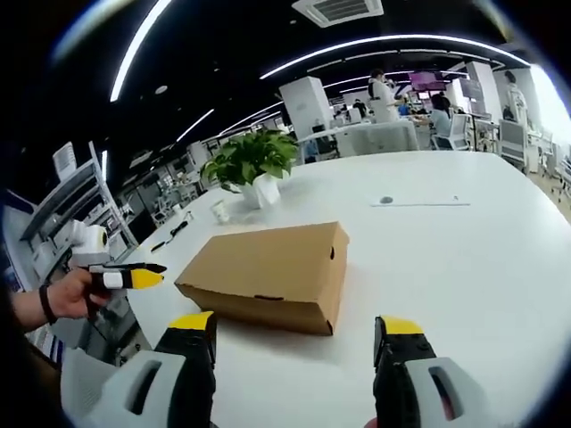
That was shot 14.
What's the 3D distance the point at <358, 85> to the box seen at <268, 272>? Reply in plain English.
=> Somewhere around 7.117 metres.
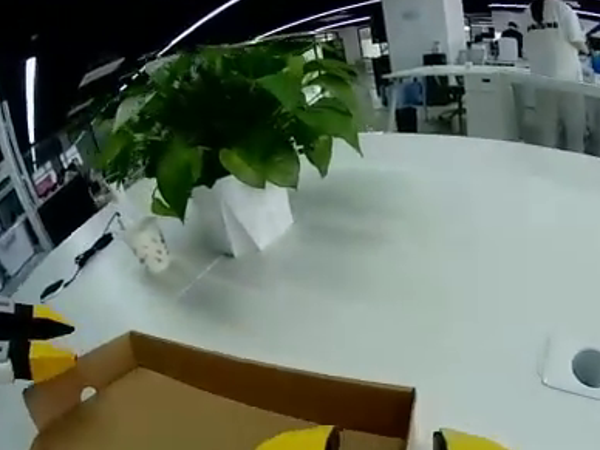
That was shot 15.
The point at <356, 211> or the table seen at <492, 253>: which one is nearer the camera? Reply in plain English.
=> I'd say the table seen at <492, 253>.
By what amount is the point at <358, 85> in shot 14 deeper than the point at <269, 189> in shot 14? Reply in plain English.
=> Looks like 4.053 metres.
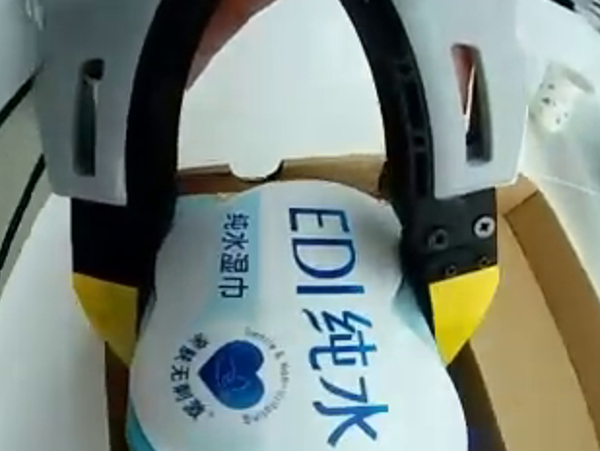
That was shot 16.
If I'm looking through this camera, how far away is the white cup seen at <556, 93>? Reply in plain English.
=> The camera is 0.433 metres from the white cup seen at <556, 93>.
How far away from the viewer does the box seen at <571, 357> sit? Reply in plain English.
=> Looks like 0.241 metres.
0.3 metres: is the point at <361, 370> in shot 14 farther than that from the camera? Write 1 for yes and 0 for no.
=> 0
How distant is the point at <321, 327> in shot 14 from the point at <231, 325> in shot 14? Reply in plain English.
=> 0.171 metres or so.
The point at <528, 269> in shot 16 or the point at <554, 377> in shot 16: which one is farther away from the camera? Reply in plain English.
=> That would be the point at <528, 269> in shot 16.
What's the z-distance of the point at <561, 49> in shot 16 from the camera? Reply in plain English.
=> It's about 0.749 metres away.
